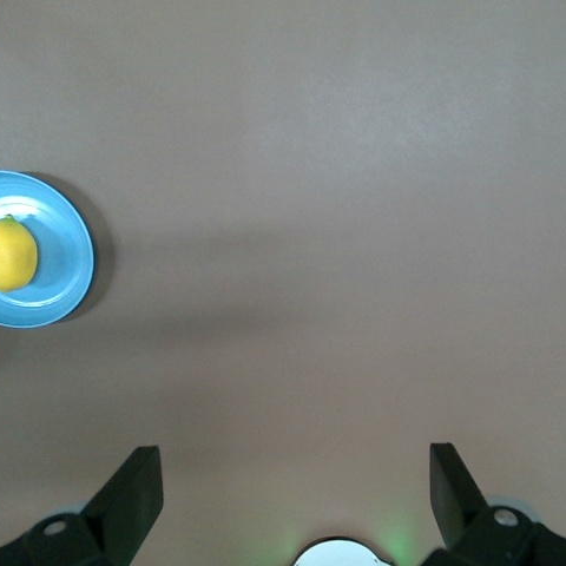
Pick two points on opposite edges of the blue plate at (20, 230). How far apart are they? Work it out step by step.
Real size ≈ 19.6 cm
Opposite edges: (20, 173), (20, 327)
Apparent size = 327 - 173 = 154 px
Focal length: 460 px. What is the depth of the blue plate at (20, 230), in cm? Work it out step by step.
Distance from the camera = focal length × real size / apparent size = 460 × 19.6 / 154 = 58.5 cm
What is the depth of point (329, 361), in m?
0.635
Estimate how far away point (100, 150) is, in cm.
56.3
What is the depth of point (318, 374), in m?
0.639
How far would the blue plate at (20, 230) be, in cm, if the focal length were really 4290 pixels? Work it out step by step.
Distance from the camera = focal length × real size / apparent size = 4290 × 19.6 / 154 = 546.0 cm
